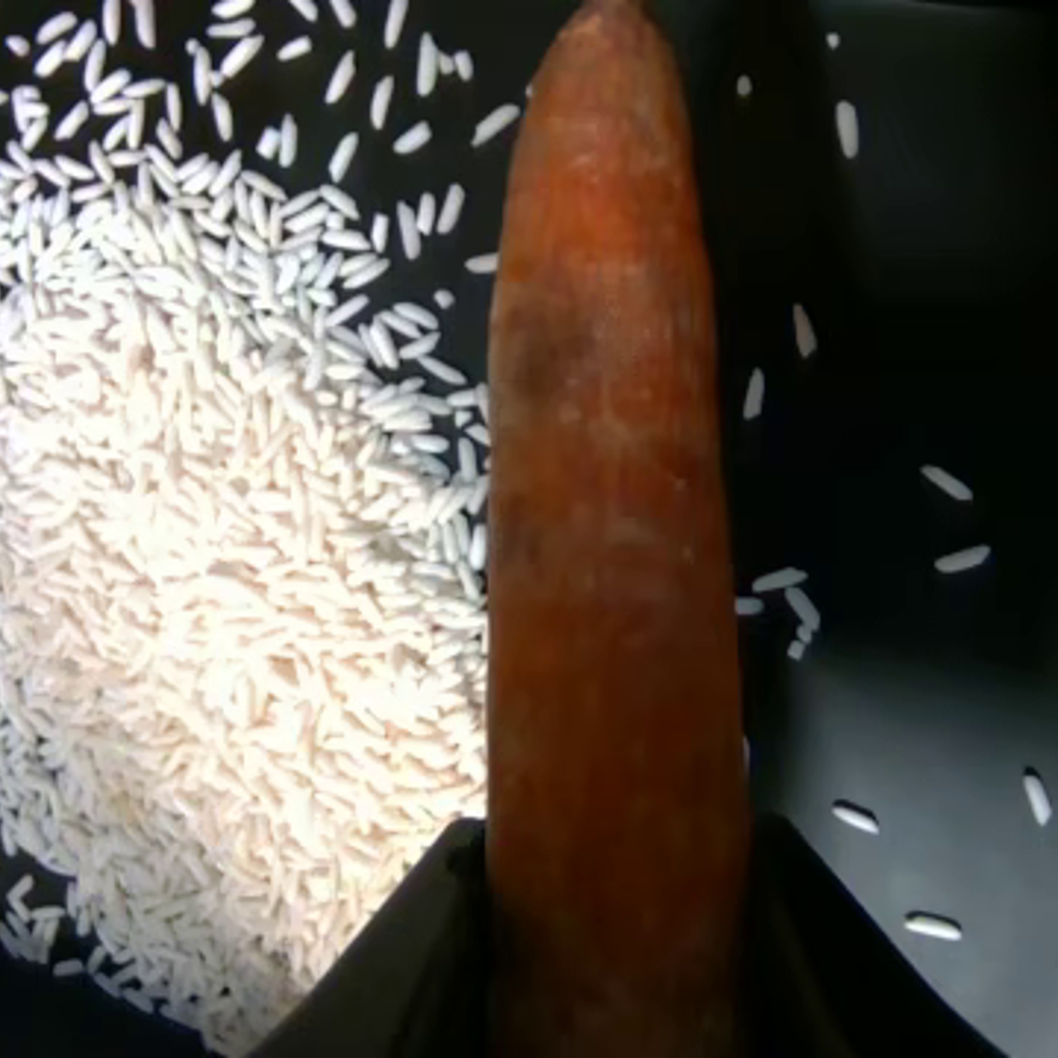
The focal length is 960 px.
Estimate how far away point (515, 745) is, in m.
0.080
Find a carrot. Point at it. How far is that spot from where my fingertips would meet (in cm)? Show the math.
Where the fingertips would meet: at (593, 868), depth ≈ 9.5 cm
Carrot: at (618, 774), depth ≈ 7.6 cm
Forward = object depth − fingertip depth = 7.6 − 9.5 = -1.9 cm
Right of the fingertips ≈ 0.2 cm
Down from the fingertips ≈ -1.4 cm
Straight-line distance = √(forward² + right² + down²) = √((-1.9)² + 0.2² + (-1.4)²) = 2.4 cm
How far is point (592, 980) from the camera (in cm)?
7.4
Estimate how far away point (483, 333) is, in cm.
12.1
